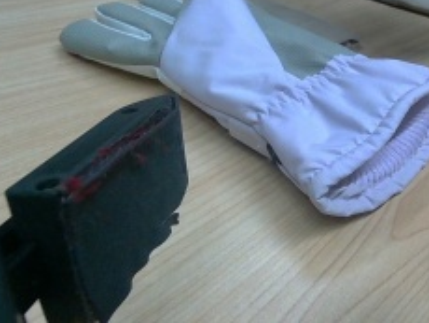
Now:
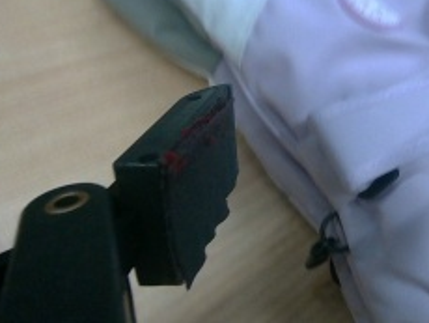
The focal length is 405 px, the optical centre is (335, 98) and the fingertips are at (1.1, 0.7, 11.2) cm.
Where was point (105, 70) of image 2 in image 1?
[65, 89]
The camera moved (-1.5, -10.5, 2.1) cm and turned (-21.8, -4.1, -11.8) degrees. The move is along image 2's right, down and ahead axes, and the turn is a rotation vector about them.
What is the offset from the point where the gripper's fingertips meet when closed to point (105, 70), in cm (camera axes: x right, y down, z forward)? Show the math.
Same point in image 1: (65, 89)
Lens distortion: small
With the camera's turn undone = (65, 89) rotated by (21.8, 4.1, 11.8) degrees = (102, -128)
Disparity in y = -128 - 70 = -198 px
Pixels from centre = -128 - 98 = -226 px
Depth = (focal length · move down - pixels from centre · move ahead) / disparity = (405 · (-10.5) - (-226) · 2.1) / (-198) = (-4252.5 - (-474.6)) / (-198) = -3777.9 / (-198) = 19.1 cm
Right of the camera ≈ -11.0 cm
Down from the camera ≈ -1.3 cm
Offset = (right, down, depth) - fingertips = (-11.0, -1.3, 19.1) - (1.1, 0.7, 11.2) = (-12.1, -2.0, 7.9) cm
If I closed now, would that point be between the fingertips? no
